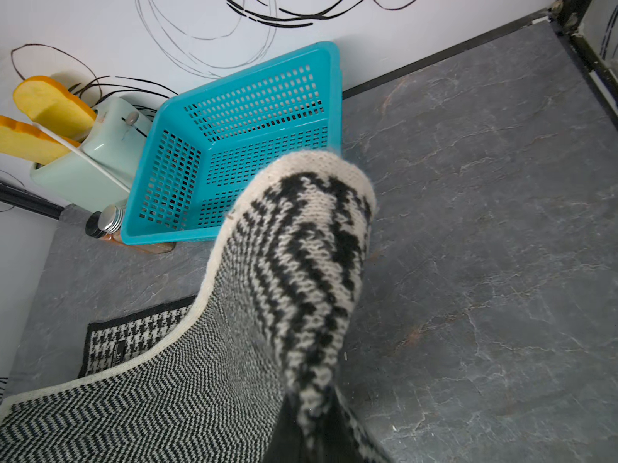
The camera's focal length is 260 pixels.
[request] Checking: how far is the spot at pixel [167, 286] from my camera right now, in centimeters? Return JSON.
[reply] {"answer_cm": 47.7}
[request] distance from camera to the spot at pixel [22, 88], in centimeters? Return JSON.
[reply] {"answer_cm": 40.8}
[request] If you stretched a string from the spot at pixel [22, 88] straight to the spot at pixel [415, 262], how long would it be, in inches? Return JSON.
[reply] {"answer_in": 25.2}
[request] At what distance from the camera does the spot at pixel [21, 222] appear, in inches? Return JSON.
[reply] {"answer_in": 27.1}
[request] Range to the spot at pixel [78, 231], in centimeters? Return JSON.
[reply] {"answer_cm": 65.8}
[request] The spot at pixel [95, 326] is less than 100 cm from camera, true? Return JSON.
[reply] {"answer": true}
